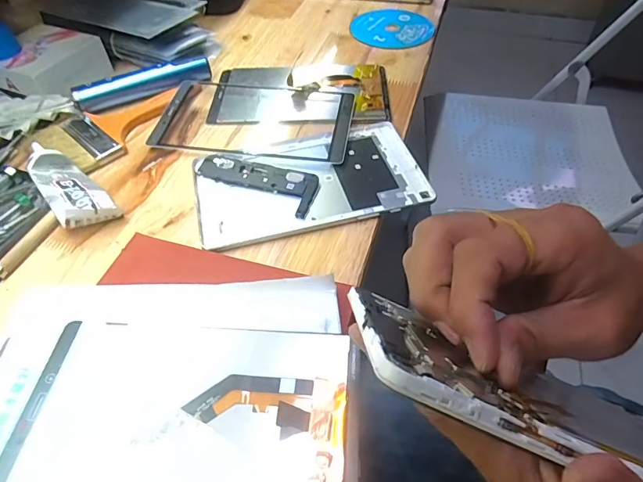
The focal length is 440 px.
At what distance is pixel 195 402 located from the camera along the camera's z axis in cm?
25.9

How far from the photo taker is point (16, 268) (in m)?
0.349

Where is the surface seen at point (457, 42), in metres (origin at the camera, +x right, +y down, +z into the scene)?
(0.514, -0.751, 1.649)

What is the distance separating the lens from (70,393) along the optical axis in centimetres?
26.9

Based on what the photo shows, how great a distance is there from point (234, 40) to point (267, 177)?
28.3 cm

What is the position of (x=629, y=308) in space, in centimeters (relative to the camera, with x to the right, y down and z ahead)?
(13.1, 2.9, 18.5)

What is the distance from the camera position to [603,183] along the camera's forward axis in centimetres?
81.1

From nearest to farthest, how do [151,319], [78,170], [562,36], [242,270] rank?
[151,319] < [242,270] < [78,170] < [562,36]

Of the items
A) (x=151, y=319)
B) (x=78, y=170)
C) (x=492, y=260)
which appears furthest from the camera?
(x=78, y=170)

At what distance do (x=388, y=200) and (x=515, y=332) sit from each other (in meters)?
0.230

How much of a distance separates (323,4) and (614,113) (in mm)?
1454

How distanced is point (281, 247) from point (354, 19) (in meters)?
0.409

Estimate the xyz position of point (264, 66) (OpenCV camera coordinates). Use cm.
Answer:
(-7.2, -21.9, 54.5)

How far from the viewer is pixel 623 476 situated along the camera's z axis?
0.114 meters

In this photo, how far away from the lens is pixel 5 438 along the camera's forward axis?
10.03 inches

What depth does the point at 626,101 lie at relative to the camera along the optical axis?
1.577 m

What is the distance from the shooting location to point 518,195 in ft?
2.587

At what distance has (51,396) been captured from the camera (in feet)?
0.881

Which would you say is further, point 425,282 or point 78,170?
point 78,170

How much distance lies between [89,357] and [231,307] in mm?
95

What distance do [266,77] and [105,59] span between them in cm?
19.3

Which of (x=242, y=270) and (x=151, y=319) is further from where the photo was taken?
(x=242, y=270)
